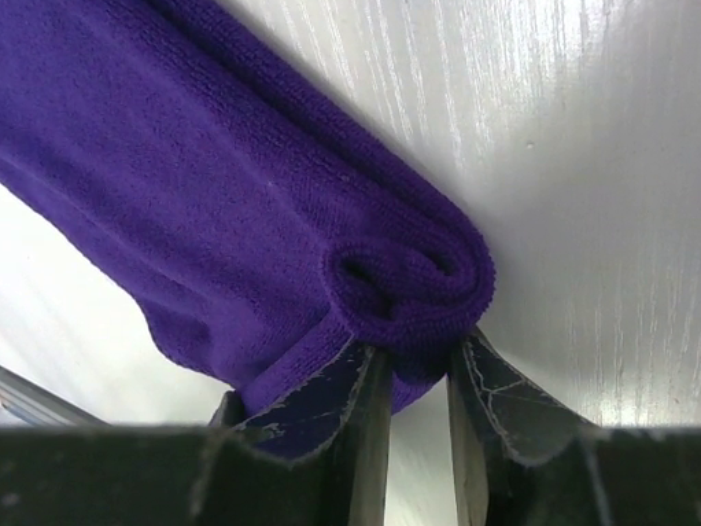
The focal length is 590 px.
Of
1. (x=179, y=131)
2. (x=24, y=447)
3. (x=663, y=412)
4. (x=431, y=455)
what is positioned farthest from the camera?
(x=431, y=455)

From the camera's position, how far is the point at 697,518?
2.9 centimetres

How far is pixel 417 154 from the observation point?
0.409ft

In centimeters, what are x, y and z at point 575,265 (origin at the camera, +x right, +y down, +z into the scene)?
(4.6, 0.1, 11.6)

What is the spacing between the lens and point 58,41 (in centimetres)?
17.0

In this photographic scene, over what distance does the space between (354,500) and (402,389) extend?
0.07m

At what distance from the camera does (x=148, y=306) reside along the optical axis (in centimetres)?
24.0

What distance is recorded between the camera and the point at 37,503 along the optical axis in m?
0.03

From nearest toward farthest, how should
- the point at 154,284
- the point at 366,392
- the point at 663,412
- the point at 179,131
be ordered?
1. the point at 366,392
2. the point at 663,412
3. the point at 179,131
4. the point at 154,284

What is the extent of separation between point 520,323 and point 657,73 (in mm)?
68

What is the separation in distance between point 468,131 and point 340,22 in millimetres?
33

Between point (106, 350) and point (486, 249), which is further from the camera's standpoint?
point (106, 350)

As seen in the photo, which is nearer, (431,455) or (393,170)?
(393,170)

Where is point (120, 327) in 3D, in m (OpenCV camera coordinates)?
(-0.113, 0.032, 0.312)

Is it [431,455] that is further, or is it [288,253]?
[431,455]

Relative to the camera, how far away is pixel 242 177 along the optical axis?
0.518 ft

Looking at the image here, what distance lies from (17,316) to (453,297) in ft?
1.25

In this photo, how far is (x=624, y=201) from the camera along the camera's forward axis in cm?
10.1

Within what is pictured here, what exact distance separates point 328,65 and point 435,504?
16.9cm

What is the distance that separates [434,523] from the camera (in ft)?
0.77

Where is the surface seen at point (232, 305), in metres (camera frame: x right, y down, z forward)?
(-0.037, 0.013, 0.196)

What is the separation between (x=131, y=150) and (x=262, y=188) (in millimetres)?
50

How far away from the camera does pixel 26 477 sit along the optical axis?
3.5cm
